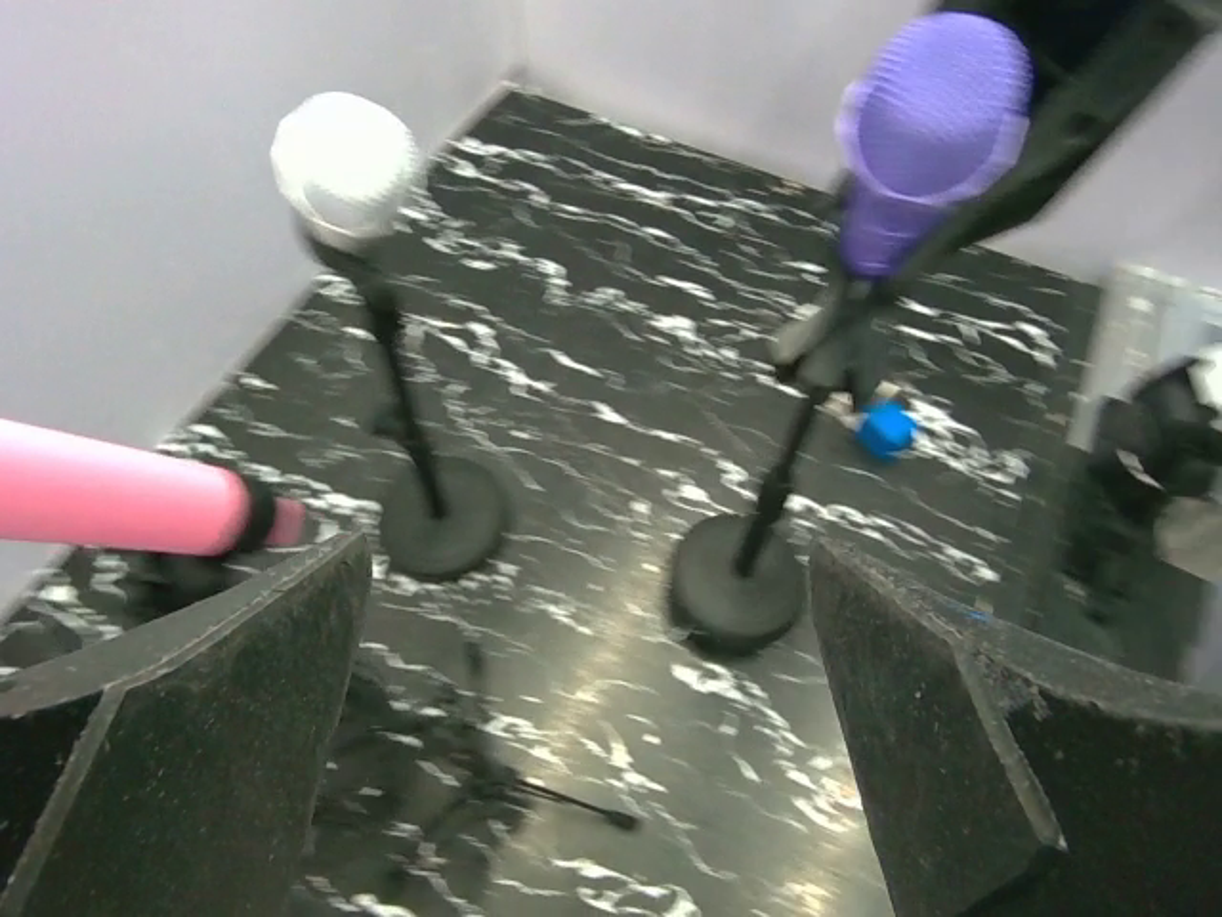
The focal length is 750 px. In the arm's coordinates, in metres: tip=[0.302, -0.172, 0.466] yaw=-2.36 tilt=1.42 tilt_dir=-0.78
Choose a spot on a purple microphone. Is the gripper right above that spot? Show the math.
Purple microphone: pixel (930, 125)
Going straight down, the gripper lands at: (598, 818)
Gap right in the image ≈ 0.096 m
Gap up in the image ≈ 0.130 m
Image right, in the arm's axes = (cos(yaw), sin(yaw)) = (cos(-2.36), sin(-2.36)) = (-0.710, -0.704)
Image up, in the arm's axes = (-sin(yaw), cos(yaw)) = (0.704, -0.710)
Move = gap right × image right + gap up × image up = 0.096 × (-0.710, -0.704) + 0.130 × (0.704, -0.710) = (0.023, -0.160) m
New position = tip + move = (0.302, -0.172) + (0.023, -0.160) = (0.325, -0.332) m
Length of the move = √(0.023² + (-0.160)²) = 0.162 m
Lined up (within 0.02 m)? 0.162 ≥ 0.02, so no
